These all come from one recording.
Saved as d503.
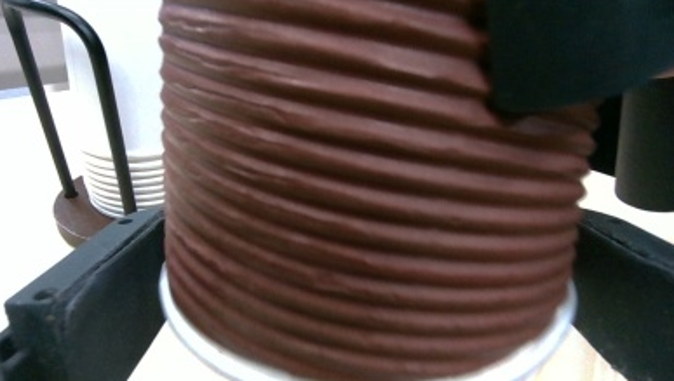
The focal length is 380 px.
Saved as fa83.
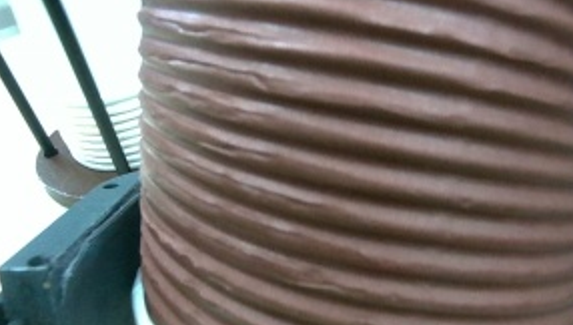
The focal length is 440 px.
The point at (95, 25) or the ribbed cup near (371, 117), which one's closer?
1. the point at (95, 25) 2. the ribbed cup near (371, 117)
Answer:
2
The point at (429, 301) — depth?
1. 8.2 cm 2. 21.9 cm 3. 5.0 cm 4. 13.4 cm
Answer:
3
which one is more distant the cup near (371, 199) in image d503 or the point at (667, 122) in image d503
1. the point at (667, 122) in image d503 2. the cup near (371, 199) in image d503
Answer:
1
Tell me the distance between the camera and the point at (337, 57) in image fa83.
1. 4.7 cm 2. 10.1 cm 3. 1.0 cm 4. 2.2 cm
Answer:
1
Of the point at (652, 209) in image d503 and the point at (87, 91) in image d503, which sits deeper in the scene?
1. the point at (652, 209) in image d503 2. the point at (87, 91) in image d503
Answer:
2
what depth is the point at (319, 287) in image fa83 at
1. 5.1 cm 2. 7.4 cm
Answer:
1
